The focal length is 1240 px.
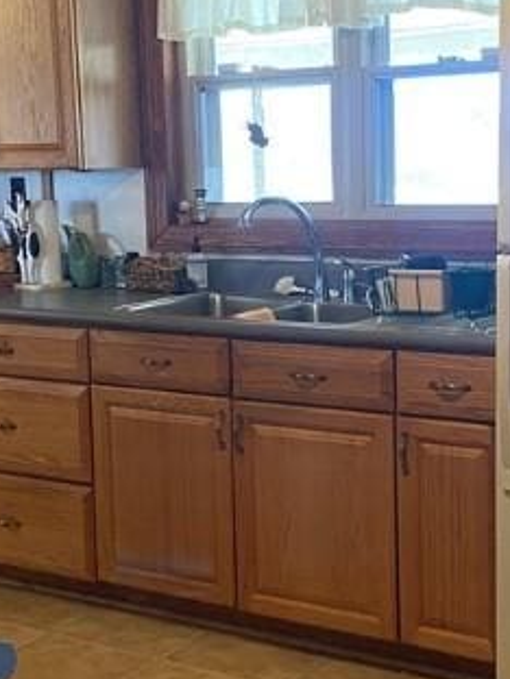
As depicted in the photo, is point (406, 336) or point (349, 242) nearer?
point (406, 336)

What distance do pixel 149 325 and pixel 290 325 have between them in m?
0.45

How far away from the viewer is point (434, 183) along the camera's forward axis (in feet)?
11.7

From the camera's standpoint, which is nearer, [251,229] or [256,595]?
[256,595]

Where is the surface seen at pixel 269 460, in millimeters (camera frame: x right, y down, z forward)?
(37, 307, 3156)

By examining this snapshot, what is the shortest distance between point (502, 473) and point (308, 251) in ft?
4.29

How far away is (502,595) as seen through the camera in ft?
8.69

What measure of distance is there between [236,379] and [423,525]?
2.03 ft

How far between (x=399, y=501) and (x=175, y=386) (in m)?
0.70

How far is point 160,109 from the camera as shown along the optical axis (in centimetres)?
399

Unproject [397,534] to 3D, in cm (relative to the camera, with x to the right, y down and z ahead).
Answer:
(34, 47, 297)

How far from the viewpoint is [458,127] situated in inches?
138

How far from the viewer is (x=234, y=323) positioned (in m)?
3.18

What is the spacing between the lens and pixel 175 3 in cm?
388

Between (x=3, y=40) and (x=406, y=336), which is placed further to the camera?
(x=3, y=40)

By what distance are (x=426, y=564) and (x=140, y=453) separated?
88 centimetres

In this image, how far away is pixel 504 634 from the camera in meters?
2.66

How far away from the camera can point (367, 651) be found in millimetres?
3173

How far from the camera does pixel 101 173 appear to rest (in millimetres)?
4130

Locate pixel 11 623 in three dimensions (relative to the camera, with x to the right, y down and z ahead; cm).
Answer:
(-68, 80, 354)

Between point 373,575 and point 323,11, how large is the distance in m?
1.64
